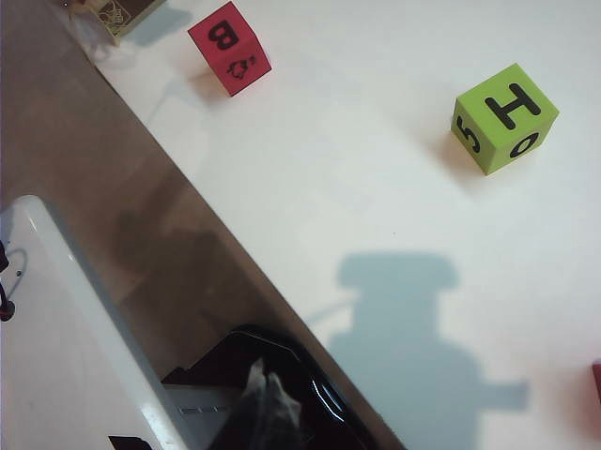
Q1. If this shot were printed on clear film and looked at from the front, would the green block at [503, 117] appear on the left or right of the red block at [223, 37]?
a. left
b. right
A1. b.

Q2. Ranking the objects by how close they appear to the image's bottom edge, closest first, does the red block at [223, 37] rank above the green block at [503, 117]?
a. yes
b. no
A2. b.

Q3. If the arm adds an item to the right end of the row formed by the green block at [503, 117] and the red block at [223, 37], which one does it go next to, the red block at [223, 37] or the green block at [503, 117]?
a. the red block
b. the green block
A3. b.

